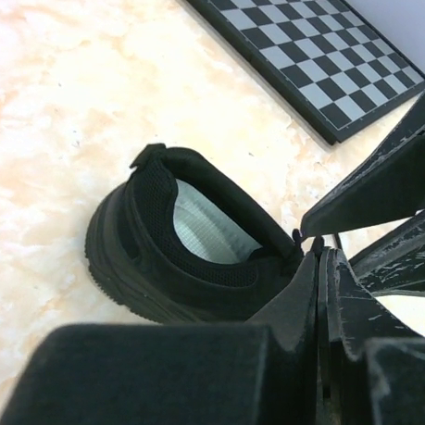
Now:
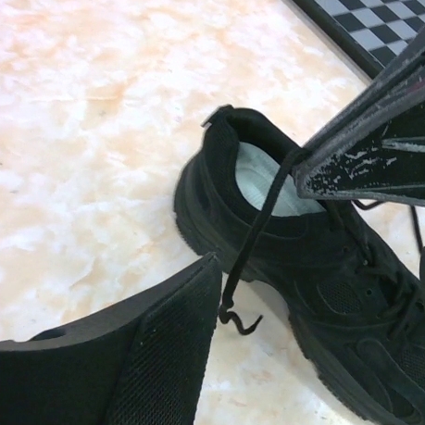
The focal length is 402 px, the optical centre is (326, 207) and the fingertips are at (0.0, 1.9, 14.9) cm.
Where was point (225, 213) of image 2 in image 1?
[162, 264]
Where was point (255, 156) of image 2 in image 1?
[182, 191]
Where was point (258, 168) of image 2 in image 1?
[187, 205]
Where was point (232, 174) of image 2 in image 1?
[170, 221]
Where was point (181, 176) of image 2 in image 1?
[92, 215]
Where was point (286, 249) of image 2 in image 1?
[235, 299]
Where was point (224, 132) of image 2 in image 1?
[160, 176]
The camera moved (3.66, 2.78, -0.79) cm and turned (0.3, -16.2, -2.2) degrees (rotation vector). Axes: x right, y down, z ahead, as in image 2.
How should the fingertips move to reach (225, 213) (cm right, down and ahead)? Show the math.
Same point in image 1: (162, 264)
Lens distortion: small
With the camera's turn undone = (162, 264) rotated by (-0.3, 16.2, 2.2) degrees = (282, 258)
Disparity in x = 282 − 225 = 57 px
Pixels from centre = 282 − 326 = -44 px
Depth = (focal length × move right − pixels from centre × move ahead) / disparity = (402 × 3.66 − (-44) × (-0.79)) / 57 = (1471.32 − 34.76) / 57 = 1436.56 / 57 = 25.2 cm
Right of the camera = (x − centre x) × depth / focal length = (225 − 326) × 25.2 / 402 = -6.3 cm
Down from the camera = (y − centre y) × depth / focal length = (213 − 207) × 25.2 / 402 = 0.4 cm
From the fingertips = (right, down, depth) − fingertips = (-6.3, 0.4, 25.2) − (0.0, 1.9, 14.9) = (-6.3, -1.5, 10.3) cm
Is that point where the fingertips would close? no
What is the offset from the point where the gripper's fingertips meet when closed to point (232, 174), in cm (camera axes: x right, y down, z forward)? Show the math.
Same point in image 1: (170, 221)
Lens distortion: small
With the camera's turn undone = (170, 221) rotated by (-0.3, 16.2, 2.2) degrees = (290, 219)
Disparity in x = 290 − 232 = 58 px
Pixels from centre = 290 − 326 = -36 px
Depth = (focal length × move right − pixels from centre × move ahead) / disparity = (402 × 3.66 − (-36) × (-0.79)) / 58 = (1471.32 − 28.44) / 58 = 1442.88 / 58 = 24.9 cm
Right of the camera = (x − centre x) × depth / focal length = (232 − 326) × 24.9 / 402 = -5.8 cm
Down from the camera = (y − centre y) × depth / focal length = (174 − 207) × 24.9 / 402 = -2.0 cm
From the fingertips = (right, down, depth) − fingertips = (-5.8, -2.0, 24.9) − (0.0, 1.9, 14.9) = (-5.8, -3.9, 10.0) cm
Is that point where the fingertips would close? no
